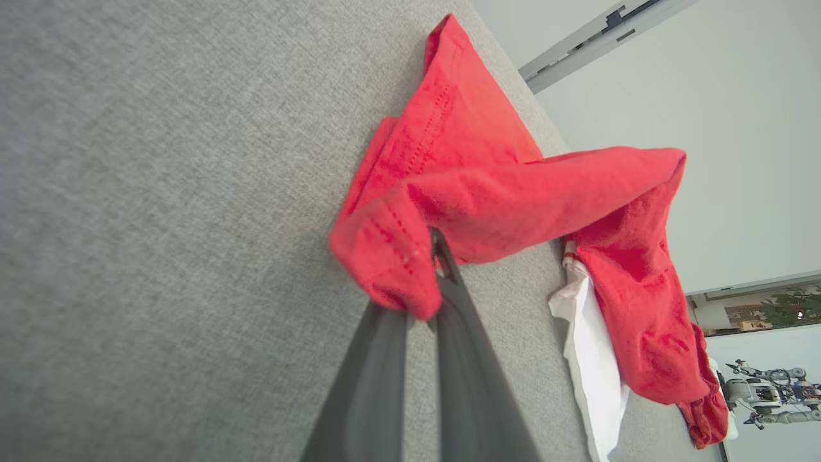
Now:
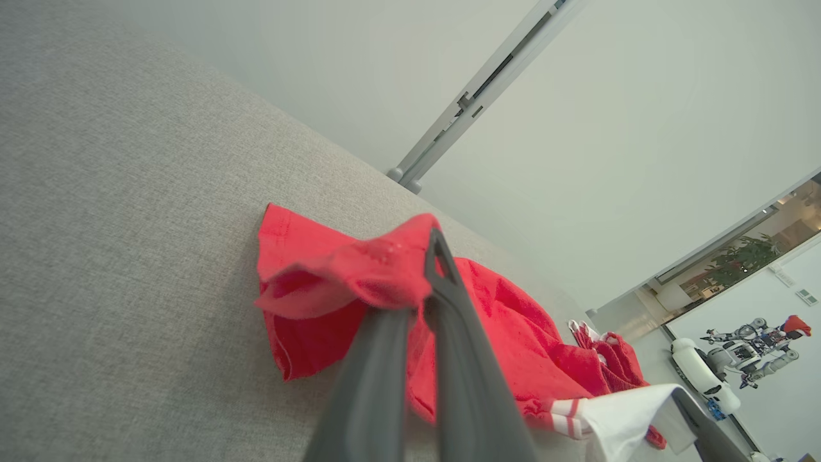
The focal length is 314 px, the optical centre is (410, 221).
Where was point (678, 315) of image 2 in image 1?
[708, 335]
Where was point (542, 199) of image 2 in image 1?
hidden
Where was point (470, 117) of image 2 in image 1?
[614, 39]
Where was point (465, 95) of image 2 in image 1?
[620, 10]
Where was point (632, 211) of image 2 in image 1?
[744, 210]
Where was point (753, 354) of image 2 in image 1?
[775, 399]
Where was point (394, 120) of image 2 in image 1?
[522, 21]
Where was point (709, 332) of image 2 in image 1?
[738, 362]
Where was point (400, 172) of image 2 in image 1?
hidden
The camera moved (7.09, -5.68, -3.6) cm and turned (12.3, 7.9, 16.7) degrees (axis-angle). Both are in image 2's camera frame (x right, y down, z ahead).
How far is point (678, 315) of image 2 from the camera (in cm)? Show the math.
Match in image 1: (708, 335)
Lens distortion: too large to triangulate
Estimated depth ~ 364.0 cm
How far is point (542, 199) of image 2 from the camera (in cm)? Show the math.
Match in image 1: hidden, so can't triangulate
Estimated depth ~ 95.4 cm
